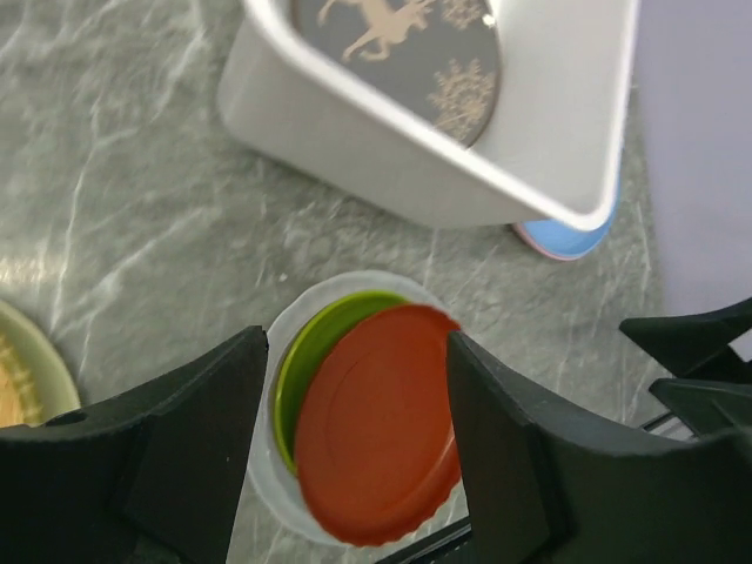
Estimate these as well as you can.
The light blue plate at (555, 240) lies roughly 43.5 centimetres from the fingertips.
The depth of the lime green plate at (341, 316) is 31.2 centimetres.
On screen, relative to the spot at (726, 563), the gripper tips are higher.
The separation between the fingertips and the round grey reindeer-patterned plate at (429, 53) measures 36.4 centimetres.
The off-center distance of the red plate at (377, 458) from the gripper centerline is 0.8 centimetres right.
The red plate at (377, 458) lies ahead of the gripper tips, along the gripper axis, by 3.6 centimetres.
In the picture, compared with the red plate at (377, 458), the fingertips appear higher.
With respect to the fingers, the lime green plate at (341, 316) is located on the left.
